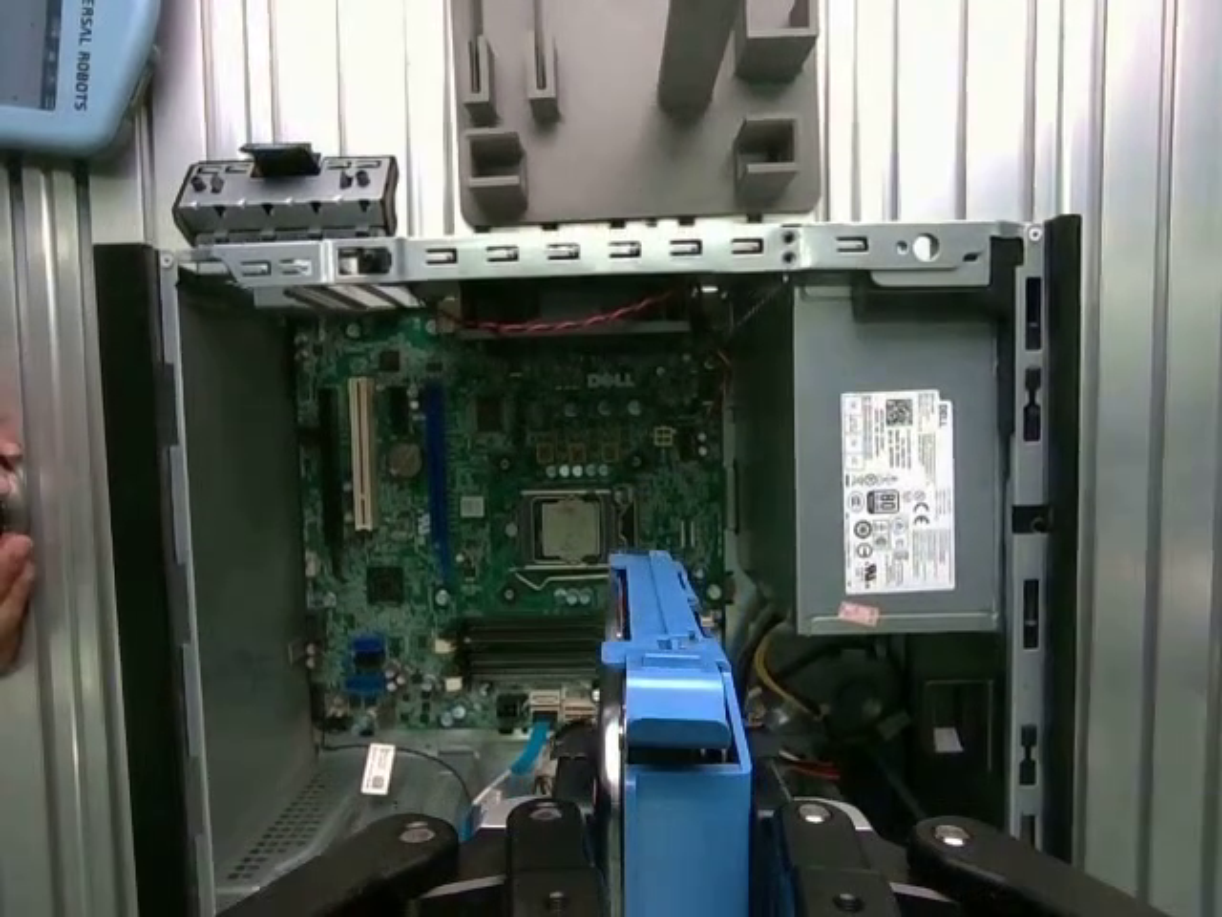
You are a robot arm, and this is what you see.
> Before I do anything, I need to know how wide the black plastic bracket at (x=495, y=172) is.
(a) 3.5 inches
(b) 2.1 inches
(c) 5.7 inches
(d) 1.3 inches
(d)
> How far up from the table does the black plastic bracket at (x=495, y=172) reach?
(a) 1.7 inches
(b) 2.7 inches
(a)
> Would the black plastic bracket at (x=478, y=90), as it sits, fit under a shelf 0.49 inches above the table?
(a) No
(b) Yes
(a)
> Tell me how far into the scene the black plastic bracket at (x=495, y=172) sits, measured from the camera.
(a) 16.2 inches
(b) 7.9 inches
(a)
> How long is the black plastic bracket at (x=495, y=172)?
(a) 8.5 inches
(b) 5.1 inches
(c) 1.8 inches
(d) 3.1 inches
(c)
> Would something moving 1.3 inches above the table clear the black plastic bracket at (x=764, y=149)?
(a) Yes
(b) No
(b)
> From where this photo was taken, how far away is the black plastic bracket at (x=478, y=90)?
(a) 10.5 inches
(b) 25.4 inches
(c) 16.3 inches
(c)
